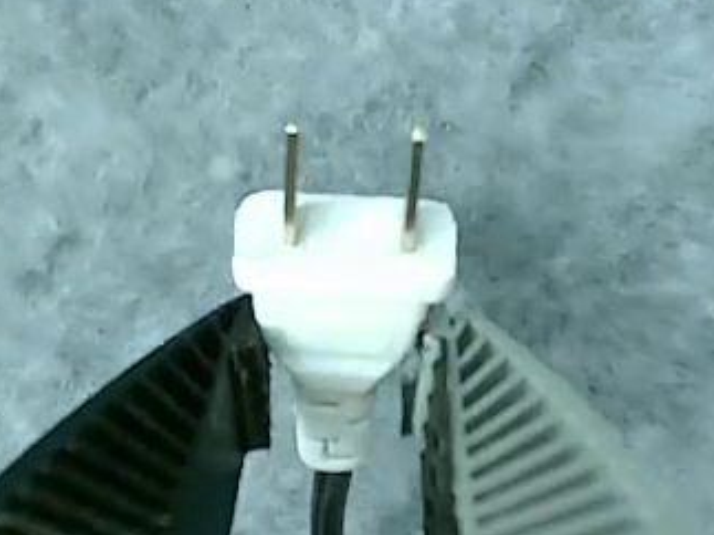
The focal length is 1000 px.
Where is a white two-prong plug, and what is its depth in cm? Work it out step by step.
Position in the image: (343, 273)
Edge pixels: (252, 298), (438, 301)
Size in pixels = sqrt((438 - 252)^2 + (301 - 298)^2) = 186 px
Physical size ≈ 2.2 cm
Depth = focal length * physical size / size in pixels = 1000 * 2.2 / 186 = 11.8 cm
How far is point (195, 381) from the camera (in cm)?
11.7
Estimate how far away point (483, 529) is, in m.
0.092
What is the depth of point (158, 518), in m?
0.096
